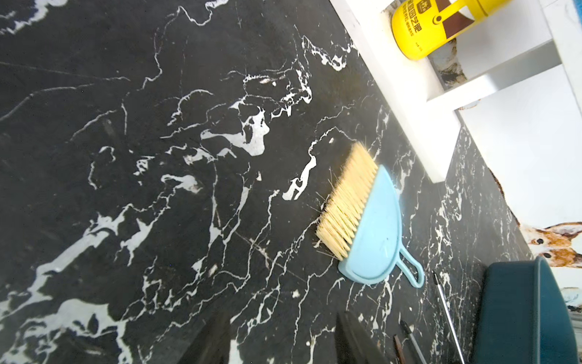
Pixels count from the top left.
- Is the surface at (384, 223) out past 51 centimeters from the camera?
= no
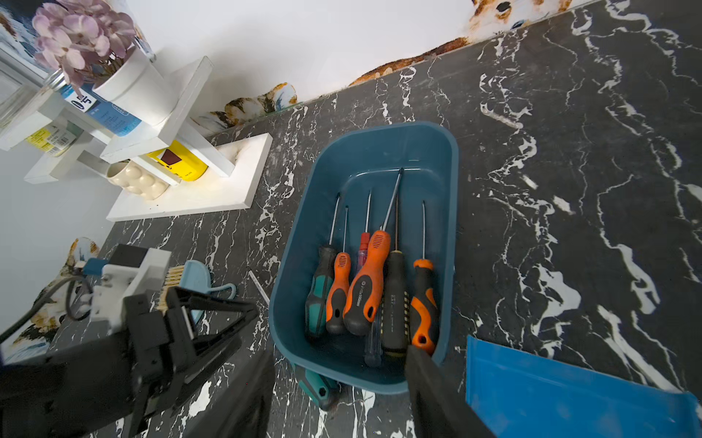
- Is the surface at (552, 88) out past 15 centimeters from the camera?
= yes
